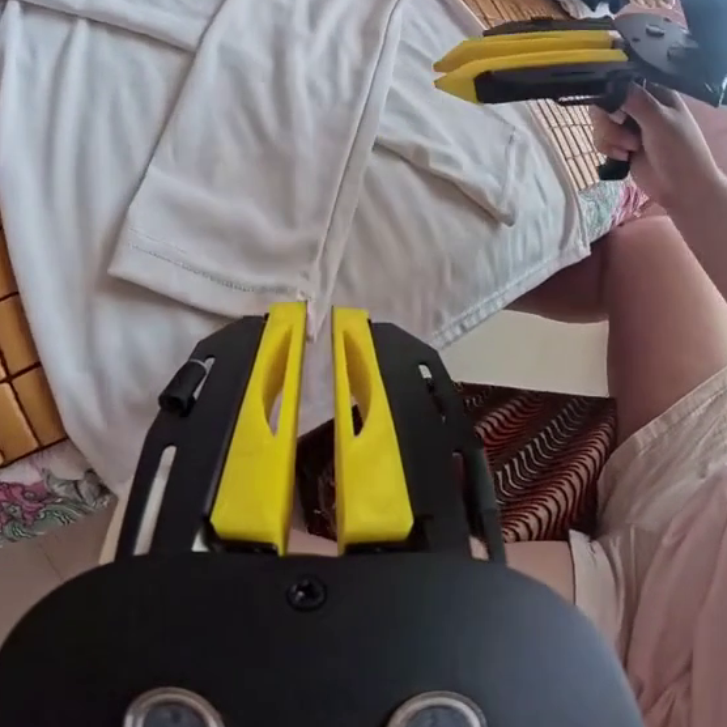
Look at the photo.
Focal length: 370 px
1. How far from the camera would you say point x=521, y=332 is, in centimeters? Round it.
114cm
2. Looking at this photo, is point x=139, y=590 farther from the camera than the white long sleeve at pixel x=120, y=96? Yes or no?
No
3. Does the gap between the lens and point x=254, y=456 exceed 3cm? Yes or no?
Yes
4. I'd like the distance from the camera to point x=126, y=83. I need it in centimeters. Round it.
16cm
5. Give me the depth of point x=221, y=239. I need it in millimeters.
197mm
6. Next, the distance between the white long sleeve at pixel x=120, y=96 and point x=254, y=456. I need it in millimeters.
244mm
